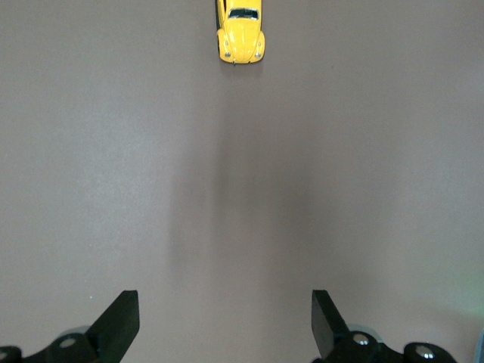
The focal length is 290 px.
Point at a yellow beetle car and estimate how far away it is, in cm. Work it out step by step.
Location: (240, 38)
Edge pixels: (217, 33), (261, 29)
Span in the image = √((261 − 217)² + (33 − 29)²) = 44 px
Actual span ≈ 4.4 cm
Depth = focal length × actual span / span in the image = 290 × 4.4 / 44 = 29.0 cm
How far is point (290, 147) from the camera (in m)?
0.336
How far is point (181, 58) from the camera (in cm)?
30.3
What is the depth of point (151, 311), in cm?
32.0
